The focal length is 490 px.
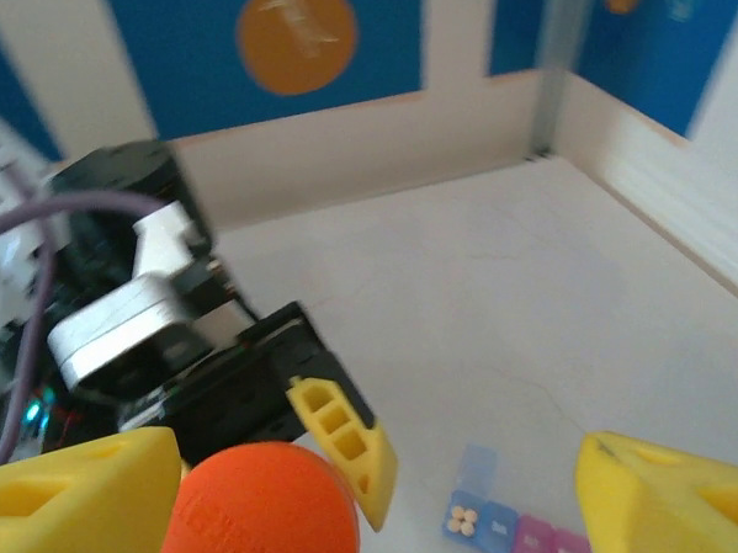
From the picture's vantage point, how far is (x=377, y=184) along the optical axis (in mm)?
866

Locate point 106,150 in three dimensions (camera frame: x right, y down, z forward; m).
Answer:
(-0.137, -0.065, 0.251)

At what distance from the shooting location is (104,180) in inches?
8.94

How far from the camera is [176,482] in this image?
0.095 m

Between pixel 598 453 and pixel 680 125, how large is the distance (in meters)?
0.697

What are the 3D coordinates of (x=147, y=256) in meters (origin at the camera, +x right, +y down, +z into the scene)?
(-0.083, -0.007, 0.180)

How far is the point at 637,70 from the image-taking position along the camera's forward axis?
673 millimetres

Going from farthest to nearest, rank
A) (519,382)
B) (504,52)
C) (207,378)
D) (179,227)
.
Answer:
(504,52) → (519,382) → (207,378) → (179,227)

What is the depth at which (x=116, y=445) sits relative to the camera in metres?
0.082

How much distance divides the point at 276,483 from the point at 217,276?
0.081m

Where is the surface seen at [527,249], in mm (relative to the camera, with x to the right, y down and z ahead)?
(223, -38, 677)

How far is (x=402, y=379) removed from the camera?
53.2 centimetres

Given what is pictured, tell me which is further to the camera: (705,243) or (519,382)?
(705,243)

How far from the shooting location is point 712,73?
57.2 cm

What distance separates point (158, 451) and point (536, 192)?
0.769m

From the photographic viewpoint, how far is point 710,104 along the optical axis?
58.4 cm

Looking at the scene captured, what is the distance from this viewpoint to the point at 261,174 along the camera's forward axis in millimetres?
780

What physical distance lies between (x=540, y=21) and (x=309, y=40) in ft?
1.222

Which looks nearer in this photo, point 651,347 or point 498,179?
point 651,347

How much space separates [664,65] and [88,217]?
2.312 ft

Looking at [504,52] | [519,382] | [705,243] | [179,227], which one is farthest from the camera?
[504,52]

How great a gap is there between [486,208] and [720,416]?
1.326 ft

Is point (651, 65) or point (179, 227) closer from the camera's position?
point (179, 227)
